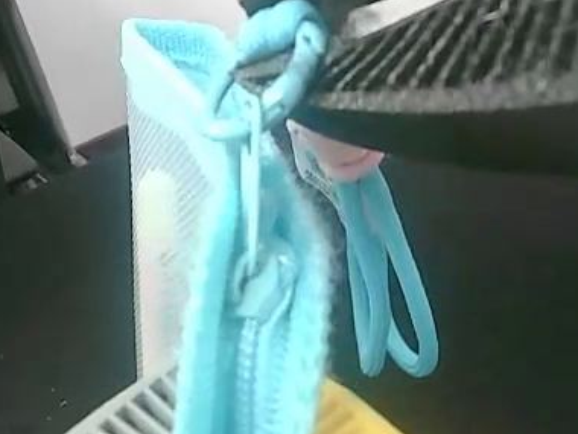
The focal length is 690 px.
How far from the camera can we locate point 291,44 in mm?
140

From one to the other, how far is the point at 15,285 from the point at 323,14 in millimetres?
347

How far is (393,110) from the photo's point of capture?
0.11m

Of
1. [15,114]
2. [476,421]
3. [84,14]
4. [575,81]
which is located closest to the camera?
[575,81]

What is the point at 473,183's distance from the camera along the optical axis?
0.44 m

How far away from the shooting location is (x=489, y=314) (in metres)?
0.35

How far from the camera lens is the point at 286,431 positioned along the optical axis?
0.340ft

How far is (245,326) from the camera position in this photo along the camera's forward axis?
0.360 feet

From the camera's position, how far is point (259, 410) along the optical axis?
0.11m

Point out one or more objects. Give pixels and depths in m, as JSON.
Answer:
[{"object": "slider", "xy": [265, 282], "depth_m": 0.110}]

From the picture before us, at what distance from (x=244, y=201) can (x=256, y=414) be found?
0.110ft

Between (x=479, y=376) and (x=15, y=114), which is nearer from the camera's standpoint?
(x=479, y=376)

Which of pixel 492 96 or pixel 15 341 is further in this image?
pixel 15 341

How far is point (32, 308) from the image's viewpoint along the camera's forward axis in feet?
1.35

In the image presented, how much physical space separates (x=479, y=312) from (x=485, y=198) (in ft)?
0.31

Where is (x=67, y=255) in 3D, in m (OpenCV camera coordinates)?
(-0.143, 0.025, 0.446)

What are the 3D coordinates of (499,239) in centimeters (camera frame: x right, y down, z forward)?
(12.0, 1.3, 39.5)
